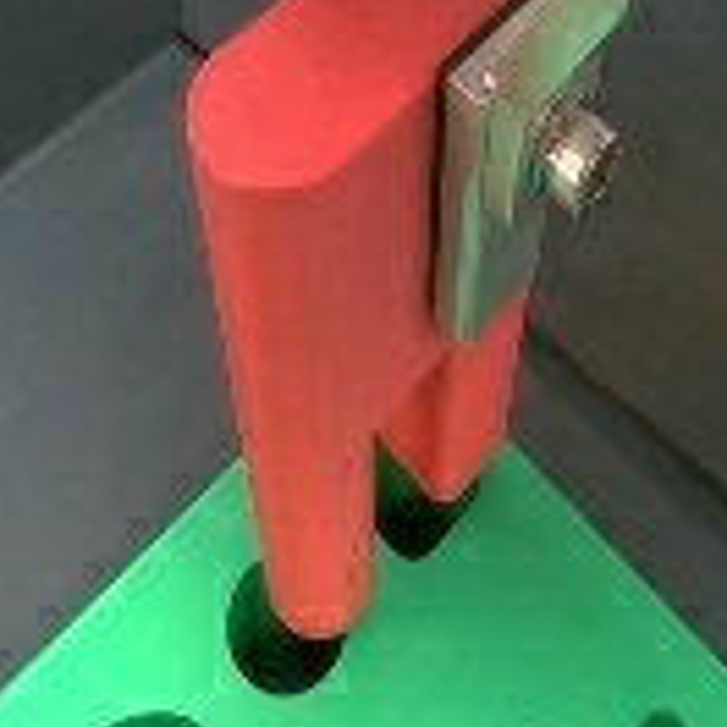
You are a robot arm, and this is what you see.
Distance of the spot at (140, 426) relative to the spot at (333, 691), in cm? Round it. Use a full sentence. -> The estimated distance from the spot at (140, 426) to the spot at (333, 691) is 12 cm.
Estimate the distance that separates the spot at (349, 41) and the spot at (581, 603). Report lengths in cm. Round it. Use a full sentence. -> A string stretched from the spot at (349, 41) to the spot at (581, 603) would measure 12 cm.
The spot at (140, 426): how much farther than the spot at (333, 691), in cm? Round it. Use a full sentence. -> The depth gap between the spot at (333, 691) and the farther spot at (140, 426) is 9 cm.
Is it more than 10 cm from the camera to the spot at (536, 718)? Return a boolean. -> True
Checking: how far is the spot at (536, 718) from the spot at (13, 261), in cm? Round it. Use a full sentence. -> The estimated distance from the spot at (13, 261) to the spot at (536, 718) is 22 cm.
